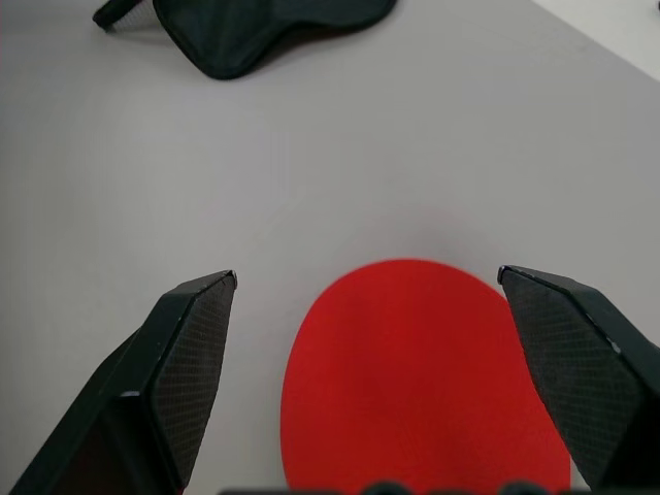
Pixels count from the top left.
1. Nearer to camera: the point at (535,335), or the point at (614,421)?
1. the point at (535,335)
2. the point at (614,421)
2. the point at (614,421)
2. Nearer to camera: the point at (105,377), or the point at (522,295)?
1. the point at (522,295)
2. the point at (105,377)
2. the point at (105,377)
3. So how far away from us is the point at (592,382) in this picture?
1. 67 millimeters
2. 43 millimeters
1. 67 millimeters
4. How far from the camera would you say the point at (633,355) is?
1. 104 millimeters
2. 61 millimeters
2. 61 millimeters
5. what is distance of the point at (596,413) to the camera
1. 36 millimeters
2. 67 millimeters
2. 67 millimeters
